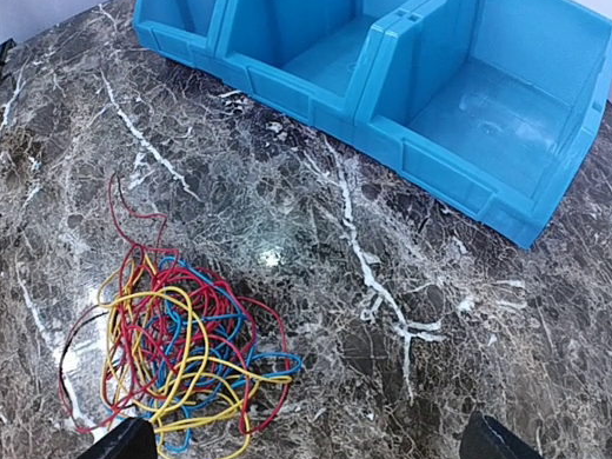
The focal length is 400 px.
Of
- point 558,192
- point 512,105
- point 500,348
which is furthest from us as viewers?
point 512,105

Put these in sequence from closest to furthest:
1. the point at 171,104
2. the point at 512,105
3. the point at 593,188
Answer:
the point at 593,188 < the point at 512,105 < the point at 171,104

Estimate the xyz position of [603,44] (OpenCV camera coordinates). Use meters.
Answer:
(0.277, -0.176, 0.280)

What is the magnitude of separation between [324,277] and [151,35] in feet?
1.060

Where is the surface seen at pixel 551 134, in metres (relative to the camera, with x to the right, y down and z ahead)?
(0.238, -0.093, 0.336)

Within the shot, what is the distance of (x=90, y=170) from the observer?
1.150 feet

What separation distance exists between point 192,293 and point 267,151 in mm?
146

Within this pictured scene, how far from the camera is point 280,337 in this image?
257 mm

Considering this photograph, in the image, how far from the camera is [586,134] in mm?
193

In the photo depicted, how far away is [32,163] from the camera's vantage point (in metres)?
0.366

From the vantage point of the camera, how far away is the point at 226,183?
0.328 meters

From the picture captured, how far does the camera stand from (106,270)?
291 mm

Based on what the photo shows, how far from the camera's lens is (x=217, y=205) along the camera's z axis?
316 mm

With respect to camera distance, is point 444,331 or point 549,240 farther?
point 549,240

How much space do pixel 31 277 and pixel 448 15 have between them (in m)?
0.419

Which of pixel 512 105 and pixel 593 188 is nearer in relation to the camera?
pixel 593 188

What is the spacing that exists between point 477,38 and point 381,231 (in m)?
0.263

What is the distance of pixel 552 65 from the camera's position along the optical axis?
0.342 metres

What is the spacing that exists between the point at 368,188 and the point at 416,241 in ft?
0.192

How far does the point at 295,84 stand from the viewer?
30.6cm

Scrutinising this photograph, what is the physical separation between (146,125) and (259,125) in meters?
0.119

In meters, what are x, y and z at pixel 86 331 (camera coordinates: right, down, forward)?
(-0.164, 0.075, 0.264)

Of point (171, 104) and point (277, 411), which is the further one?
point (171, 104)
